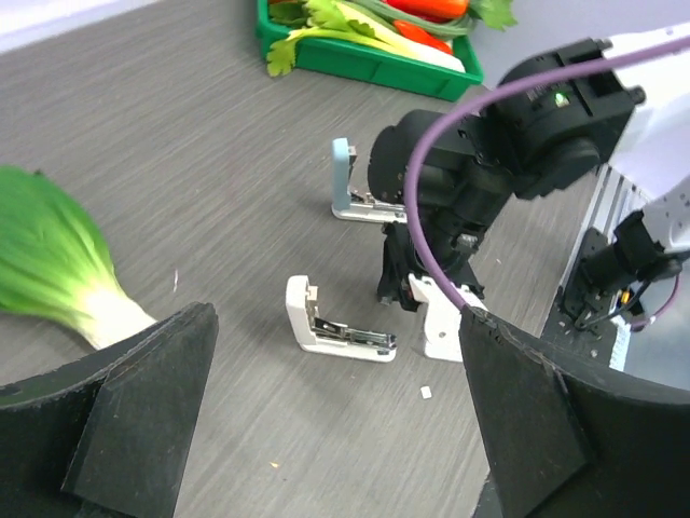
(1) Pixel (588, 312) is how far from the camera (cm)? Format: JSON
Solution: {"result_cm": 59.2}
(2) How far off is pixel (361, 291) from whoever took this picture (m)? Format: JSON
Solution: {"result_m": 0.488}
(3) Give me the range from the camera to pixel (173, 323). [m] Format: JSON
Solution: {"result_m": 0.118}
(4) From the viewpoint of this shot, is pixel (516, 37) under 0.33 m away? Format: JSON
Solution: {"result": false}
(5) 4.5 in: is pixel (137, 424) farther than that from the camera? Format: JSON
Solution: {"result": false}
